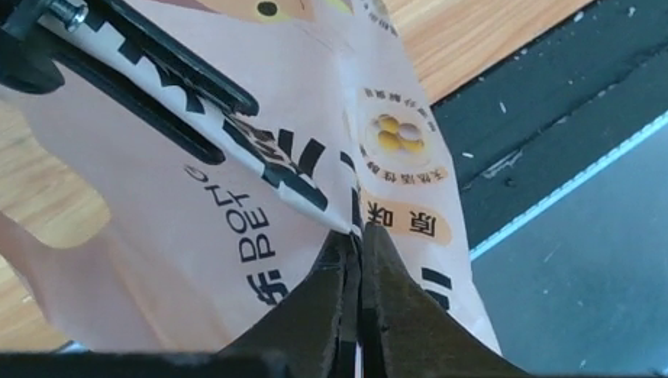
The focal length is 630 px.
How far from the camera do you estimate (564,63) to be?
0.384 meters

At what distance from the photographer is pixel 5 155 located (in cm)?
28.3

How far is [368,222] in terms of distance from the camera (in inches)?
5.99

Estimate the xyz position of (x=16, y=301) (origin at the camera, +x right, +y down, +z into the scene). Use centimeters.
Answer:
(-15.7, 5.6, 32.1)

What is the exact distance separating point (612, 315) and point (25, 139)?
1.617 ft

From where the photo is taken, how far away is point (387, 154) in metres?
0.166

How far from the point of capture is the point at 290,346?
0.082 meters

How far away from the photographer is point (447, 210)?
0.166 m

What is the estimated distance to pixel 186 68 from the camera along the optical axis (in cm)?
13.4

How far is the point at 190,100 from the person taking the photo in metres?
0.138

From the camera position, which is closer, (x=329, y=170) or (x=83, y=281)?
(x=329, y=170)

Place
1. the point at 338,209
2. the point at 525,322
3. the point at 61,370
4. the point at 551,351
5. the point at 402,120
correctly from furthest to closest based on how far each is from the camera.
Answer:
the point at 551,351, the point at 525,322, the point at 402,120, the point at 338,209, the point at 61,370

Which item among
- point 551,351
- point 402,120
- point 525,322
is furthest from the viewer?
point 551,351

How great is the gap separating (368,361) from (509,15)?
12.26 inches

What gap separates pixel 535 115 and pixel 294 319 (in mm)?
339

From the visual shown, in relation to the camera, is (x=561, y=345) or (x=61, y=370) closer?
(x=61, y=370)

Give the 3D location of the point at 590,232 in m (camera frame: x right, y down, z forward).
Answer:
(0.200, 0.034, 0.480)

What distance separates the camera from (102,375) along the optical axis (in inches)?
1.38

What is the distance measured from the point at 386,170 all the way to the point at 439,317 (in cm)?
7.3

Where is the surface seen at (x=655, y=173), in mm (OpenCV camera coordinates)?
(253, -12, 477)

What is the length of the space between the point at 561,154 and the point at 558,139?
1.3 cm

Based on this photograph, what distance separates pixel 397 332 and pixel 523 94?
32.5 cm

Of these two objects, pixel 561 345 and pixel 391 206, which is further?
pixel 561 345
